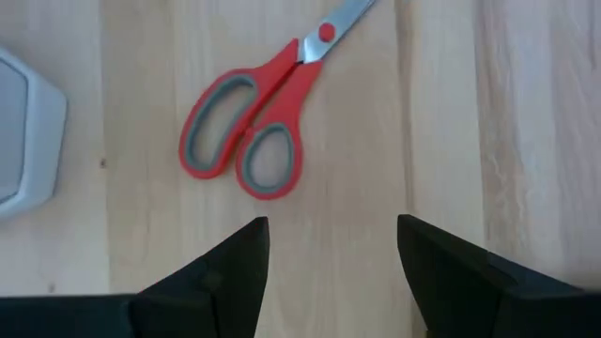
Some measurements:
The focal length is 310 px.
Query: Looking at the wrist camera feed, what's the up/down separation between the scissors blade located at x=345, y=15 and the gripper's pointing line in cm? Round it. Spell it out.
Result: up by eight centimetres
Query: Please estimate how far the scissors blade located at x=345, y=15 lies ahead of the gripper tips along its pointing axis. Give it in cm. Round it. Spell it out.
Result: eleven centimetres
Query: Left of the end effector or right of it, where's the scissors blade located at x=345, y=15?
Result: right
